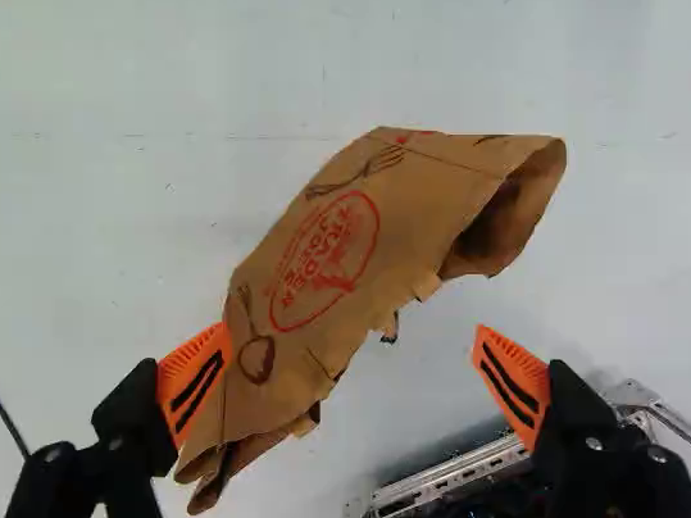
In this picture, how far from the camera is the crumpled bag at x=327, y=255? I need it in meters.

The crumpled bag at x=327, y=255 appears at a camera distance of 0.333 m.

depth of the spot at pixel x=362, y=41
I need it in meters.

The spot at pixel x=362, y=41 is at a depth of 0.454 m.

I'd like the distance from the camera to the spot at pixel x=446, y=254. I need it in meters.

The spot at pixel x=446, y=254 has a depth from the camera of 0.228 m.

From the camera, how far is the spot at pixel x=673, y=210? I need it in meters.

The z-distance from the camera to the spot at pixel x=673, y=210 is 0.473 m.

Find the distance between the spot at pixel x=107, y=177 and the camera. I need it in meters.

The estimated depth of the spot at pixel x=107, y=177 from the camera is 0.511 m.

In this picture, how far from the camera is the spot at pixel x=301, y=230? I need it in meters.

The spot at pixel x=301, y=230 sits 0.416 m from the camera.

